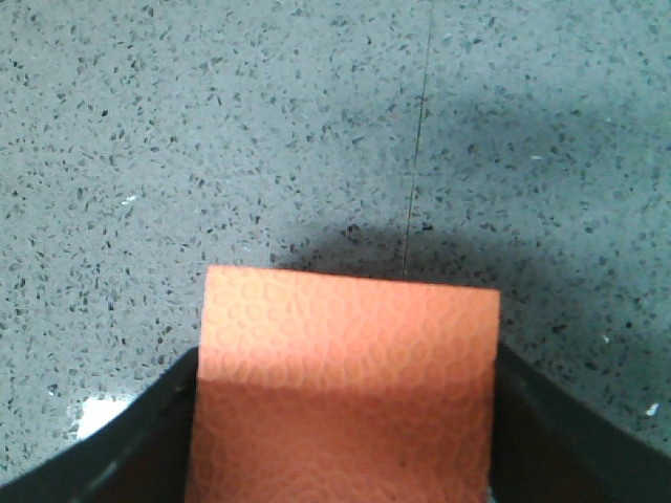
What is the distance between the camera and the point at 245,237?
17.1cm

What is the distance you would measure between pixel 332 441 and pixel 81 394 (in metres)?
0.106

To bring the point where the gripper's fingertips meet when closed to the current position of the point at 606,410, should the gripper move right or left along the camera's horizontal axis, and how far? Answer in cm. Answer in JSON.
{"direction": "right", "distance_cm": 4.0}

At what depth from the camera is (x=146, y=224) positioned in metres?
0.174

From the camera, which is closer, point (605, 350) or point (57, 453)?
point (57, 453)

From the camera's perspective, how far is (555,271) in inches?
6.46

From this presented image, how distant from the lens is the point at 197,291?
0.170 metres

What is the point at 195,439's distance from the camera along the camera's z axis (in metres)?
0.101

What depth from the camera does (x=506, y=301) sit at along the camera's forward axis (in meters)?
0.164

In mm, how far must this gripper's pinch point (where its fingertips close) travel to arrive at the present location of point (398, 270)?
58

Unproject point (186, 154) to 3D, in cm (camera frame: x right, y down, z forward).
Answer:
(-5.0, -2.9, 17.6)

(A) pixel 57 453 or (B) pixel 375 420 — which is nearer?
(A) pixel 57 453

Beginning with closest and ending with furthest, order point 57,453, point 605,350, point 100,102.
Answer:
point 57,453, point 605,350, point 100,102

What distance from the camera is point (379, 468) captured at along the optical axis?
0.327 ft

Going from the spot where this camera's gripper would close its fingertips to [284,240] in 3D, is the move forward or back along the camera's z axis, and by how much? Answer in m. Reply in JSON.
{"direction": "forward", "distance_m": 0.054}

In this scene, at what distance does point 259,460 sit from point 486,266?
97 millimetres

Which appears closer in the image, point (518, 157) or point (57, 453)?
point (57, 453)

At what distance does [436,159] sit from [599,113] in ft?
0.178

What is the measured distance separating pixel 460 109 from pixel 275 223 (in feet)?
0.238

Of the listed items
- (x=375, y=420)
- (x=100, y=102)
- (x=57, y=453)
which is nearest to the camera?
(x=57, y=453)

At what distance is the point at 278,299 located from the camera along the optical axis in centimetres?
10.4

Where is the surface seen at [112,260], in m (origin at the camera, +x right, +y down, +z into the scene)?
(-0.073, 0.007, 0.173)

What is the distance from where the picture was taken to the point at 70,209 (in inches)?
6.94

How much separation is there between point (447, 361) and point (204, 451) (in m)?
0.050

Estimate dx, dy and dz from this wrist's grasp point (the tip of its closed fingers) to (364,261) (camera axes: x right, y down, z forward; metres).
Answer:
(0.008, -0.025, 0.052)

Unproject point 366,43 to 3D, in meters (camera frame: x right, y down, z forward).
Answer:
(0.012, -0.067, 0.177)

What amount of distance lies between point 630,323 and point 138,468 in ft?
0.476
